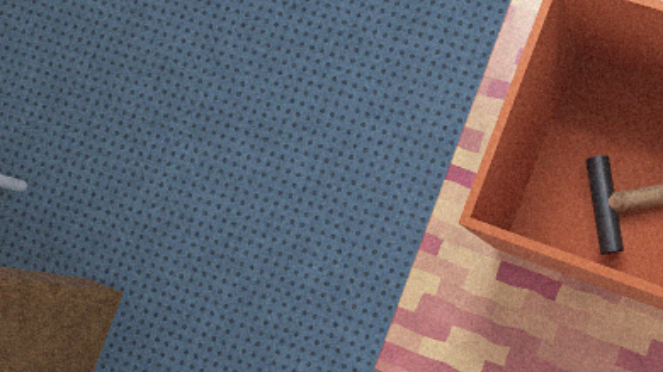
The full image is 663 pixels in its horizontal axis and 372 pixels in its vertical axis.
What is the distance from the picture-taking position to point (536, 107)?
98.5 cm

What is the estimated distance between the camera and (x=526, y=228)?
3.524 ft

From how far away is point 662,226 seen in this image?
3.354 feet

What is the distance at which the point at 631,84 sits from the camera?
106.3cm

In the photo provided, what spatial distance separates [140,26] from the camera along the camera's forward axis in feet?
7.597
